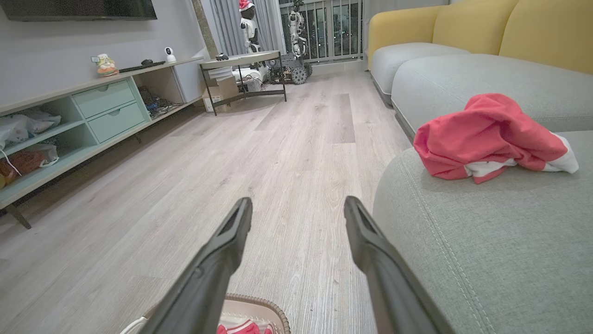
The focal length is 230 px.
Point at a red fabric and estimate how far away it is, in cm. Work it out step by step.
Location: (488, 132)
Endpoints: (485, 94), (492, 161)
Size in the image = sqrt((492 - 485)^2 + (161 - 94)^2) = 67 px
Physical size: about 9.3 cm
Depth = focal length * physical size / size in the image = 230 * 9.3 / 67 = 31.9 cm
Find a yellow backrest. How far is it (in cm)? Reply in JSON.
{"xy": [548, 33], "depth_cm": 103.0}
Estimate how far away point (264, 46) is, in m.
3.650
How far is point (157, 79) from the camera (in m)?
2.109
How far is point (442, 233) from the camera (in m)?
0.296
